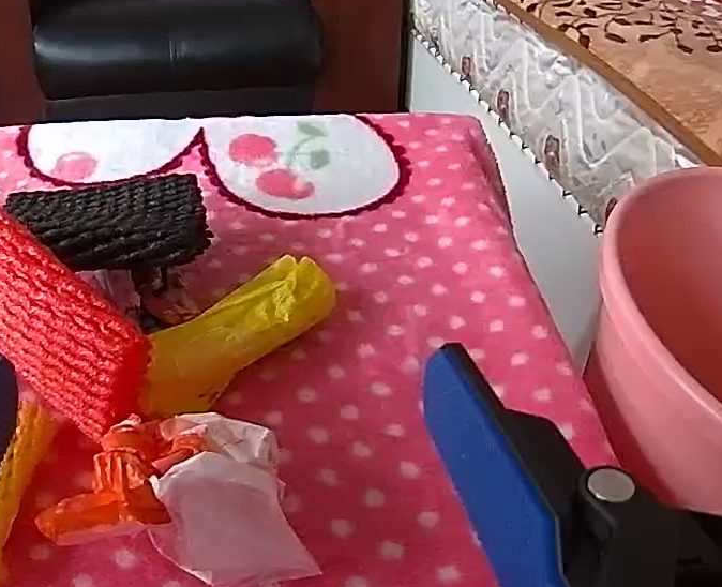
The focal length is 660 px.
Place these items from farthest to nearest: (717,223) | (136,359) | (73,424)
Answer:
(717,223), (73,424), (136,359)

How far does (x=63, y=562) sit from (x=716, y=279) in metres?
0.357

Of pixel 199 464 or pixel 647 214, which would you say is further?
pixel 647 214

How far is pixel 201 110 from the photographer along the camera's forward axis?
1.206m

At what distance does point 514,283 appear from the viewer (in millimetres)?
295

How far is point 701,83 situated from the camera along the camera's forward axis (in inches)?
20.62

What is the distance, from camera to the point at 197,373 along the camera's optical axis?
23.3cm

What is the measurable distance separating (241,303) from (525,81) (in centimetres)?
68.2

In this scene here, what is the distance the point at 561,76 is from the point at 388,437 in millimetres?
609

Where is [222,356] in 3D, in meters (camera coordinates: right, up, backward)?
(-0.050, -0.024, -0.238)

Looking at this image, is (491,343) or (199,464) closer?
(199,464)

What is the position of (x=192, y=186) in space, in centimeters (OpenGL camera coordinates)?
(-7.7, 4.8, -29.2)

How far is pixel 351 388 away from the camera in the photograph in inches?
10.08

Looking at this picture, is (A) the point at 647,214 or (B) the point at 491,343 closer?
(B) the point at 491,343

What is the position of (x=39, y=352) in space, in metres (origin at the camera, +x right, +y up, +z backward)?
(-0.106, -0.023, -0.202)

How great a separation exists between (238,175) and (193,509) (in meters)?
0.242

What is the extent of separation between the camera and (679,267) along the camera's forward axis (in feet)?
1.120

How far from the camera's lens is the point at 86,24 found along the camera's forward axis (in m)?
1.086

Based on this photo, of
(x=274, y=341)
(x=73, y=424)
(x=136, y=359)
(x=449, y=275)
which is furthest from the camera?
(x=449, y=275)

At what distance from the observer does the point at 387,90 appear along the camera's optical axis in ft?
4.218

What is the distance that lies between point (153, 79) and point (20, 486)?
1095 millimetres

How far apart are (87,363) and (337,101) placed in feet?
3.786

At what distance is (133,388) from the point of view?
0.199 m
